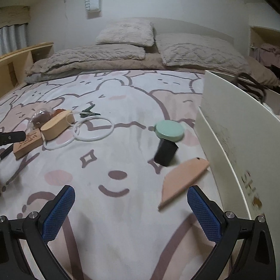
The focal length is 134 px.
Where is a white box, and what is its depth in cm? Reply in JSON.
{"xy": [238, 129], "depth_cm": 10.3}
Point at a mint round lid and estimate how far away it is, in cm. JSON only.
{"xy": [170, 130], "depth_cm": 21.4}
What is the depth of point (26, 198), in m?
0.134
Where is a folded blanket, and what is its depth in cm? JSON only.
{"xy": [109, 54], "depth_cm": 61.5}
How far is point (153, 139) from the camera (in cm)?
21.3
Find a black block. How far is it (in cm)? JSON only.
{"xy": [166, 154], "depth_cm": 17.0}
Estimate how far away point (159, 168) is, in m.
0.169
